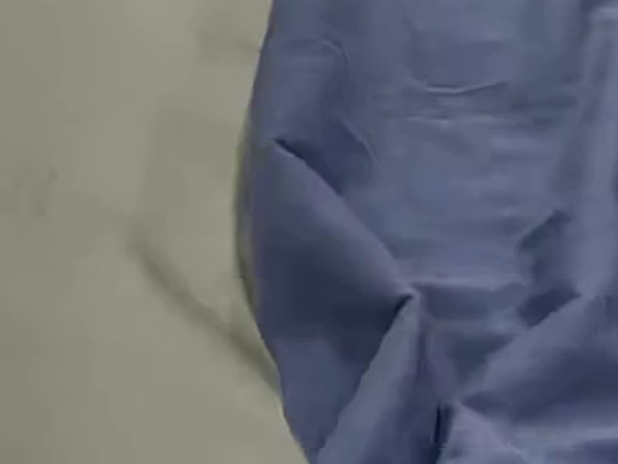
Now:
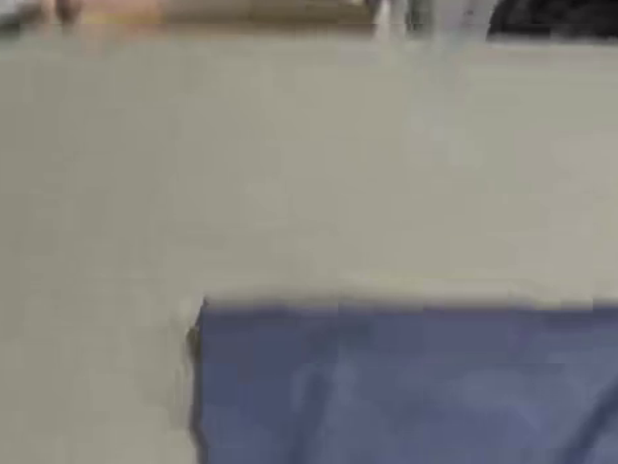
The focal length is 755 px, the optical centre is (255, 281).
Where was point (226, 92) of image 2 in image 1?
out of view
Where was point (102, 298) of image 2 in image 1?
[33, 13]
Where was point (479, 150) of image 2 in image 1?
out of view
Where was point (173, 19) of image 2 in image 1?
out of view
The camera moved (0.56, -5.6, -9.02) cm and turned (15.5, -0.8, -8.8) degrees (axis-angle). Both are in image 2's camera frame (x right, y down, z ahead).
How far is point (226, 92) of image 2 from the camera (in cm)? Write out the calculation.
Same point in image 1: out of view, so can't triangulate
Depth by eye ≈ 79.6 cm
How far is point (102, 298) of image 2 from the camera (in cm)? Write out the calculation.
Same point in image 1: (33, 13)
Lens distortion: too large to triangulate
Depth by eye ≈ 43.8 cm
